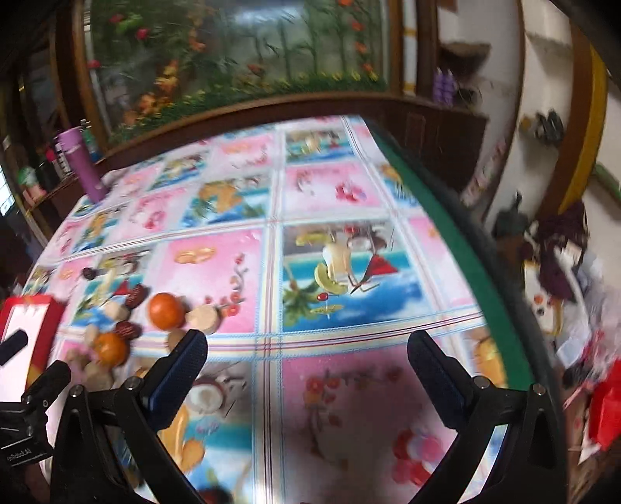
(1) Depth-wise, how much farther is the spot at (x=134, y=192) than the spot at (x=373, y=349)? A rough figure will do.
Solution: ~231 mm
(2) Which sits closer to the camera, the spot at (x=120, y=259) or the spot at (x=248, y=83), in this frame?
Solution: The spot at (x=120, y=259)
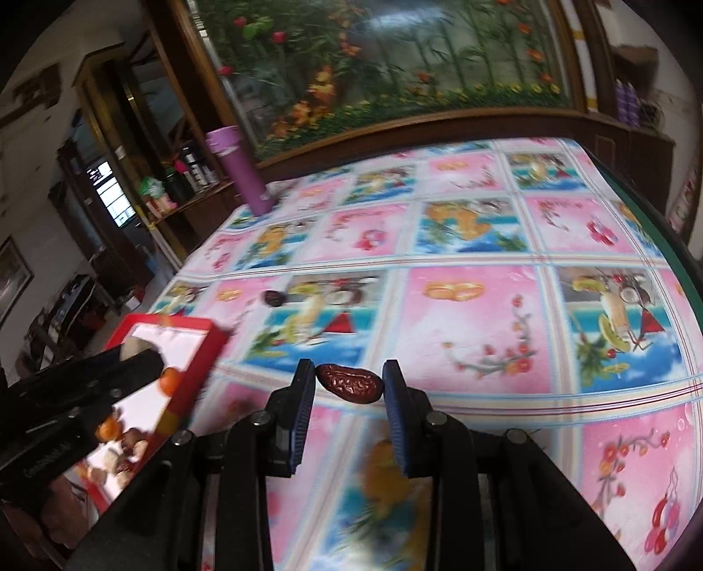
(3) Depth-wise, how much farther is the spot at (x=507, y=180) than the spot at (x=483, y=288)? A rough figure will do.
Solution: ~117 mm
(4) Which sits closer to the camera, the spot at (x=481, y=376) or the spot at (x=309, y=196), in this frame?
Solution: The spot at (x=481, y=376)
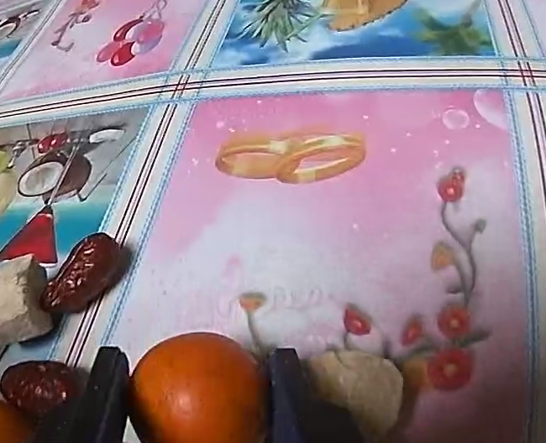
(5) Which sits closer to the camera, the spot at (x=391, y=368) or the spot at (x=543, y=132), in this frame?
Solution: The spot at (x=391, y=368)
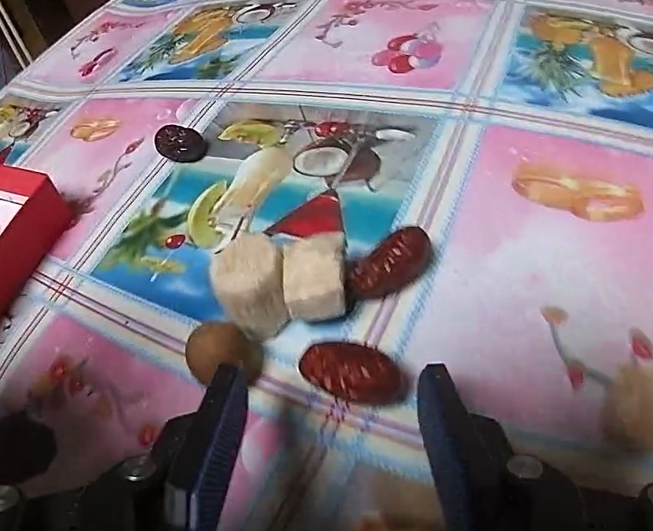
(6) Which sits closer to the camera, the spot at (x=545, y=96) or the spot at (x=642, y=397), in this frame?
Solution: The spot at (x=642, y=397)
